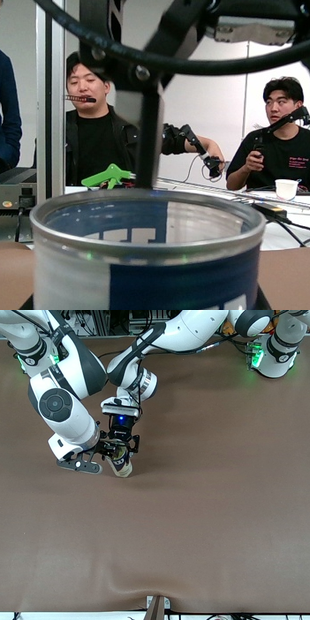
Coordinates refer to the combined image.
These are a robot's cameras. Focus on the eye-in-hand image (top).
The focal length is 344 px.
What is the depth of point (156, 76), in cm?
15.5
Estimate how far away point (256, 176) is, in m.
1.778
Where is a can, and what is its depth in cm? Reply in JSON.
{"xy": [153, 301], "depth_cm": 8.5}
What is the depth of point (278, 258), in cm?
64.1
